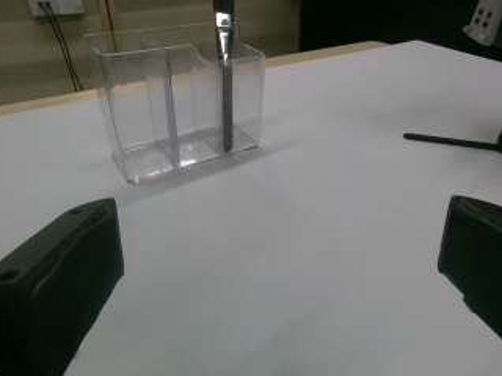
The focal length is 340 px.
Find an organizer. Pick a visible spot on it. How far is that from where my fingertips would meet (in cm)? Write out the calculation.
Where the fingertips would meet: pixel (275, 210), depth ≈ 11.4 cm
Organizer: pixel (157, 66), depth ≈ 23.1 cm
Forward = object depth - fingertip depth = 23.1 - 11.4 = 11.7 cm
Right of the fingertips ≈ -7.0 cm
Down from the fingertips ≈ -9.0 cm
Total distance = √(forward² + right² + down²) = √(11.7² + (-7.0)² + (-9.0)²) = 16.3 cm
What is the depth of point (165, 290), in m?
0.193
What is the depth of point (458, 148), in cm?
33.2
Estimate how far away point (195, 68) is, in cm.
24.6
